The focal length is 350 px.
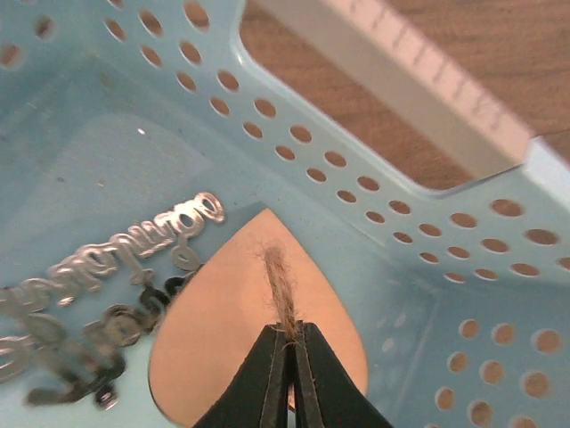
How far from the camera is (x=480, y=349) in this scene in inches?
5.30

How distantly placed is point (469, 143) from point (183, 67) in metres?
0.095

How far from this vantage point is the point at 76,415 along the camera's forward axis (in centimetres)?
11.3

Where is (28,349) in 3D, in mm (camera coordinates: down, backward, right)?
(43, -111, -84)

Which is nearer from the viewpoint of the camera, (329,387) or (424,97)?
(329,387)

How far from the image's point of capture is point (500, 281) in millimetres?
132

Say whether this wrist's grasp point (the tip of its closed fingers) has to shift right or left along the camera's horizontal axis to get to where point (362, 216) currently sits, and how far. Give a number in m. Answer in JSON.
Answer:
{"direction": "right", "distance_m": 0.030}

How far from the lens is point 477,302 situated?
145 mm

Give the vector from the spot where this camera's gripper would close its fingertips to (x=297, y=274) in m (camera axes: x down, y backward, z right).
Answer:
(-0.012, -0.046, 0.003)

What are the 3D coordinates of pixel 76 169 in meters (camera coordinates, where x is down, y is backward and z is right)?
(-0.017, -0.128, -0.078)

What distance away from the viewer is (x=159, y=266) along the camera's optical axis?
131 mm

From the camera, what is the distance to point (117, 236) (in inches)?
5.01

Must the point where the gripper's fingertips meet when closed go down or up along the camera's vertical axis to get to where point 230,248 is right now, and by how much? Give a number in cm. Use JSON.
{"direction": "up", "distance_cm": 2.3}

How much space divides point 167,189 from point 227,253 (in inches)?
1.37

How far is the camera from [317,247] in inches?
6.02

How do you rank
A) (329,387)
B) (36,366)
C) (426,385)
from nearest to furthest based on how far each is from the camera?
(329,387), (36,366), (426,385)

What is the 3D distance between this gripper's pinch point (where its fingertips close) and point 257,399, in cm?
3.8

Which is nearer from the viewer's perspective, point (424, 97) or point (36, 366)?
point (424, 97)

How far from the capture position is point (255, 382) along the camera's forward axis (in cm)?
6.3

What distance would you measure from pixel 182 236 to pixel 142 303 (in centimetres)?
2.8

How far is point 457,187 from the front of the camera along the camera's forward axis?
0.351 feet

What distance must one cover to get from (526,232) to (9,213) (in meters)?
0.167

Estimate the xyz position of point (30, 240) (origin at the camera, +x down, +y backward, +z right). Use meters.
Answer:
(0.008, -0.118, -0.088)

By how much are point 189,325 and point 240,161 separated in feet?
0.225

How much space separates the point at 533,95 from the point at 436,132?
0.198 m

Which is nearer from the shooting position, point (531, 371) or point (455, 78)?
point (455, 78)

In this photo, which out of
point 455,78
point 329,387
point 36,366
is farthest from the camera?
point 36,366
